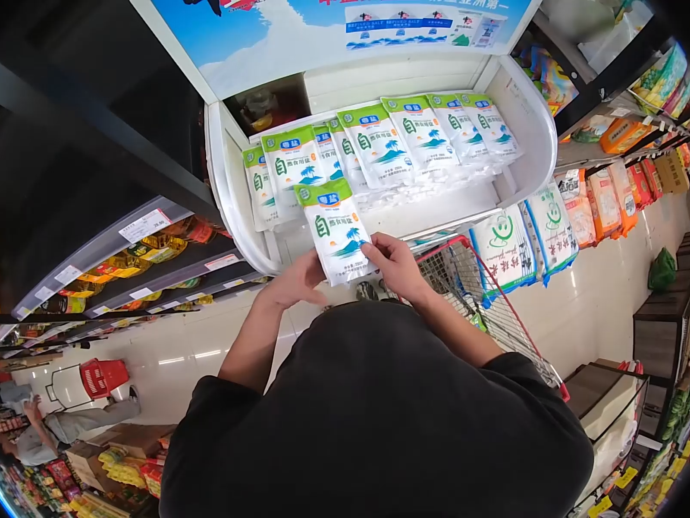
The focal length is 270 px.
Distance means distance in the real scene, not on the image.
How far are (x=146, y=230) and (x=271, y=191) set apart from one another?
0.246 m

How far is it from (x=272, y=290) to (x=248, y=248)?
0.325 feet

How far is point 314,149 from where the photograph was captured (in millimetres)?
500

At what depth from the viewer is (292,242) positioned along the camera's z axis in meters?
0.622

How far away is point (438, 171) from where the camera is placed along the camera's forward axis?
49.3 cm

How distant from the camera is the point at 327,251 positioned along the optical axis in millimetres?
437

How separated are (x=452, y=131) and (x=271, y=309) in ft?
1.665

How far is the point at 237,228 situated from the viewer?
35.1 centimetres

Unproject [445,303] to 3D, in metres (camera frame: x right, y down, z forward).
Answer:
(0.175, 0.077, 0.434)

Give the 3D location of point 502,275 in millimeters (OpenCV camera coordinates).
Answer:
(703, 72, 1031)

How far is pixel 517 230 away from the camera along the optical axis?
3.342 ft

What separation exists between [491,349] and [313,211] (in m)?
0.414

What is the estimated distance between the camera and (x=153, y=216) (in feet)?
1.011

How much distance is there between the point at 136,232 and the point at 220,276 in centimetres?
73.4

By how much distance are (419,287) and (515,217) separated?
0.913m

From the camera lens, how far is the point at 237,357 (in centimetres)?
42.0

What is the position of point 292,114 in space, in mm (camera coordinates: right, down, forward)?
(-131, -375, 604)

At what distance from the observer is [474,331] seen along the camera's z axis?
425 mm
